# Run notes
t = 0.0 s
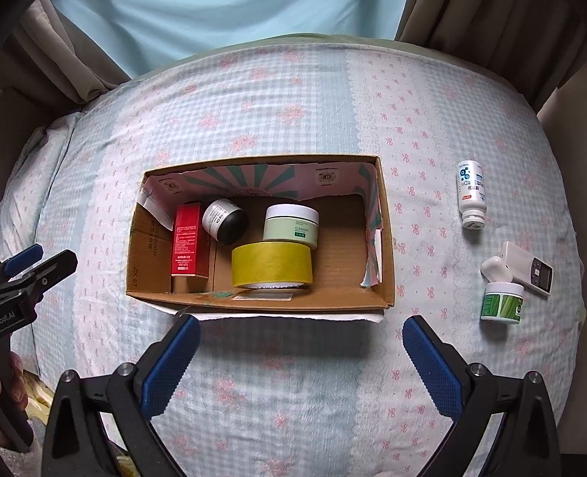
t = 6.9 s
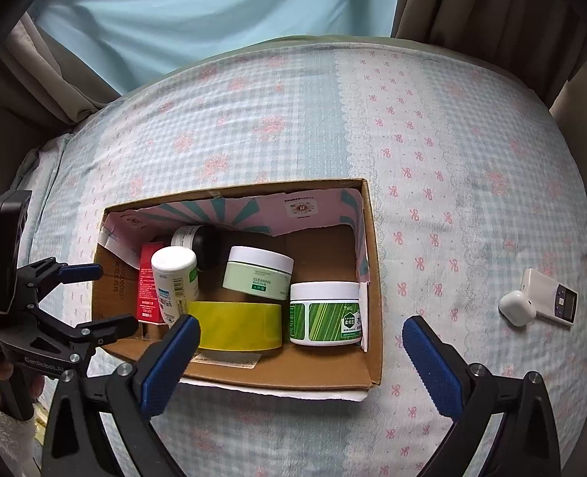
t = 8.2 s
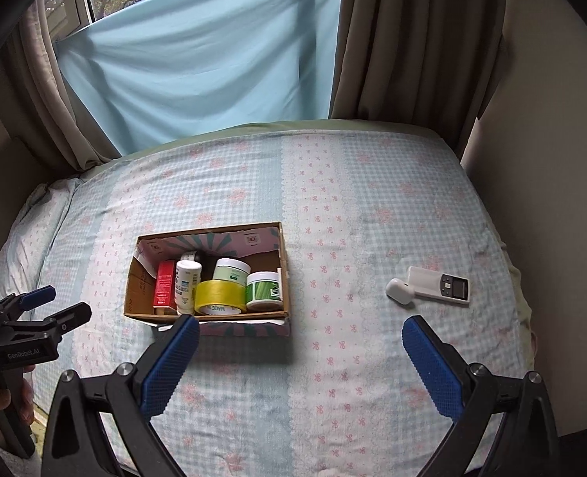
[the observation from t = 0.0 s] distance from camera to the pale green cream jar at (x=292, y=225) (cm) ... 27.8
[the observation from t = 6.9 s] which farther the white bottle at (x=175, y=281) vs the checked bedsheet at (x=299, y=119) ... checked bedsheet
